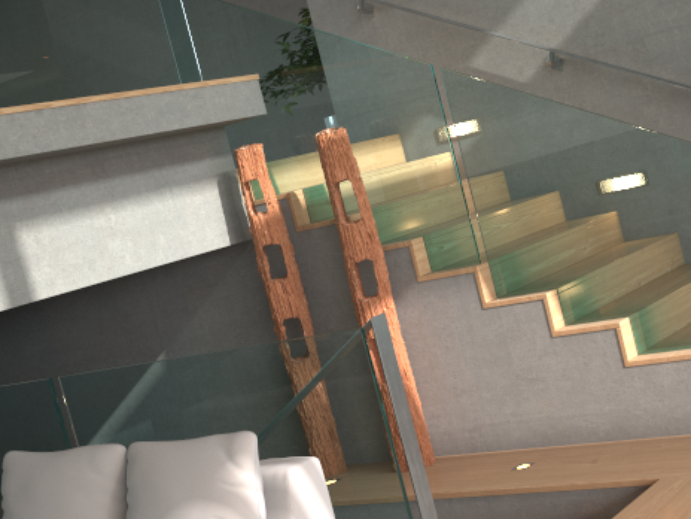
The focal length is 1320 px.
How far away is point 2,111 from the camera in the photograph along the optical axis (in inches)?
210

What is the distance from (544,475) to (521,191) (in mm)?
1247

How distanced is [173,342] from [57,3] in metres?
2.06

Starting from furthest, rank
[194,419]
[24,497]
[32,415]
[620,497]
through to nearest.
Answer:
[620,497] > [32,415] > [194,419] > [24,497]

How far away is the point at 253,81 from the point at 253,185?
573 millimetres

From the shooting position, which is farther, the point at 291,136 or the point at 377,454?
the point at 291,136

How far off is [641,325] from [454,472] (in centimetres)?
107

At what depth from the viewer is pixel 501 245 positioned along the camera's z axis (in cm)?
589

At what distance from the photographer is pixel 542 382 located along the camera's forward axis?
580 centimetres

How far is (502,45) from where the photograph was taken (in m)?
7.20

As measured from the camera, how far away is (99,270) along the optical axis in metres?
5.94

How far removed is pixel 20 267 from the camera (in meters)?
5.63

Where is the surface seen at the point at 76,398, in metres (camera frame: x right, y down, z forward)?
(-0.89, 0.46, 4.53)

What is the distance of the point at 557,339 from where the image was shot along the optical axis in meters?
5.71

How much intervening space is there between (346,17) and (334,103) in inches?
65.1

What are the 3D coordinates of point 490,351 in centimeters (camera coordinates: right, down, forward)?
(66, 42, 594)

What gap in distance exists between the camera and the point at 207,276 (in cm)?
695

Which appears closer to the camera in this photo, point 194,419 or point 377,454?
point 377,454

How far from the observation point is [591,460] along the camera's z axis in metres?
5.43

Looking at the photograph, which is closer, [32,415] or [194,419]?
[194,419]

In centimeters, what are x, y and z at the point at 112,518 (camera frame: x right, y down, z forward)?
(-59, 66, 348)

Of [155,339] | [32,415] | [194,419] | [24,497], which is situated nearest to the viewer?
[24,497]

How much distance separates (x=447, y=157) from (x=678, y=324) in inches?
51.6
